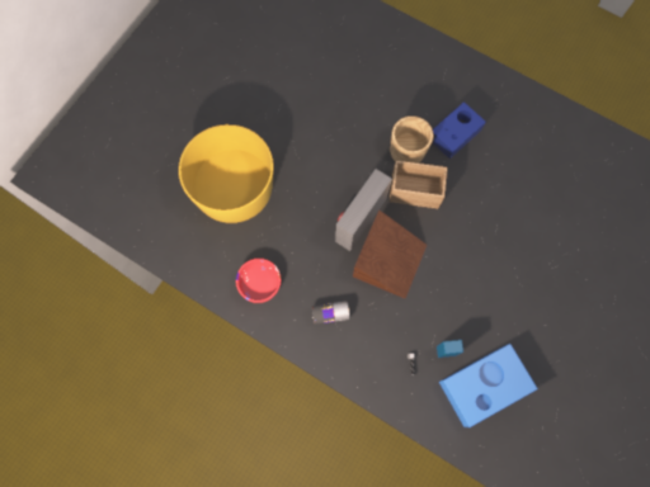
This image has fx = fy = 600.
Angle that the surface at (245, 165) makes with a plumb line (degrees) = 90
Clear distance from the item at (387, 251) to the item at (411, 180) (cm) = 4
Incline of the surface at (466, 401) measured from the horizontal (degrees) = 1
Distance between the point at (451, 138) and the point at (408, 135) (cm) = 7
